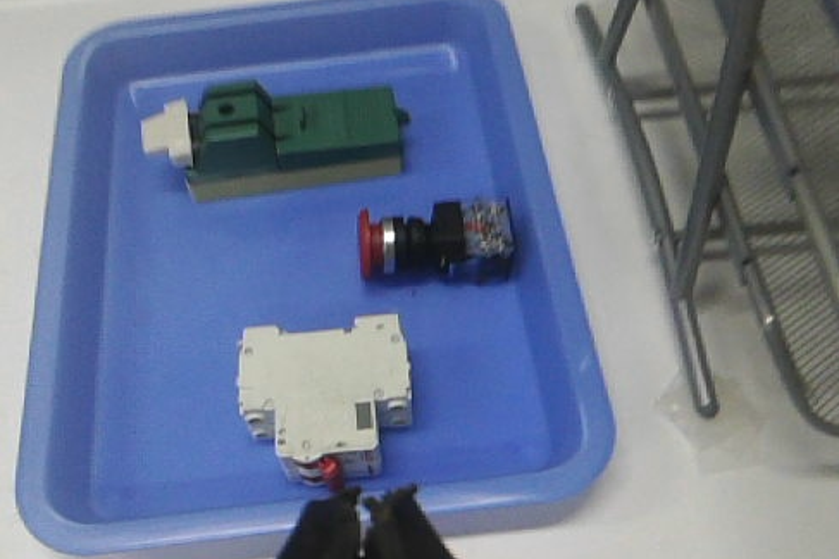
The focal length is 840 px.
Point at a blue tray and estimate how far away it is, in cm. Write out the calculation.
Pixel: (140, 456)
Edges: (36, 296), (563, 236)
Apparent span = √((563 - 36)² + (296 - 236)²) = 530 px
Actual span ≈ 25.9 cm
Distance = focal length · actual span / apparent span = 840 · 25.9 / 530 = 41.0 cm
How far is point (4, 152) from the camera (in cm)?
50.2
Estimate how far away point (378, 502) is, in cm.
11.7
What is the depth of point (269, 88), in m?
0.508
